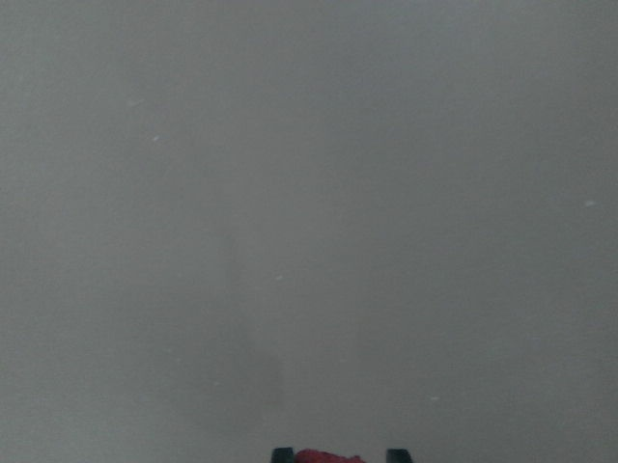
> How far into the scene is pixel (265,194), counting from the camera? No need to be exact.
21 cm from the camera.
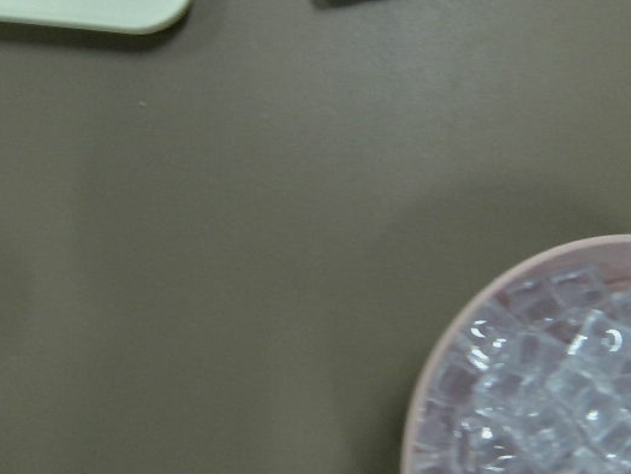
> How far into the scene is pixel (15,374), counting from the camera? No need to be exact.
31 cm from the camera.
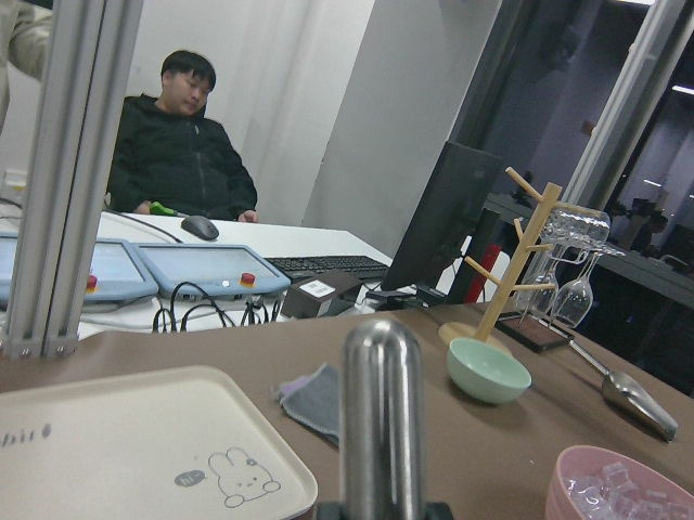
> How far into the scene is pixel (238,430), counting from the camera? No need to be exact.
53 cm from the camera.
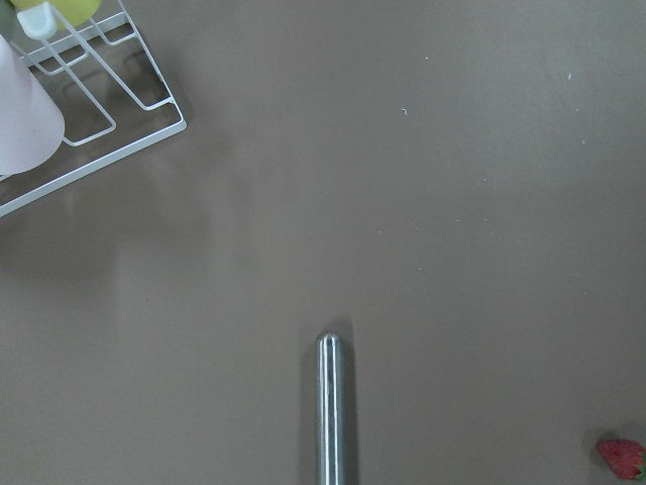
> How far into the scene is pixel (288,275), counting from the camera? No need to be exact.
42 cm from the camera.
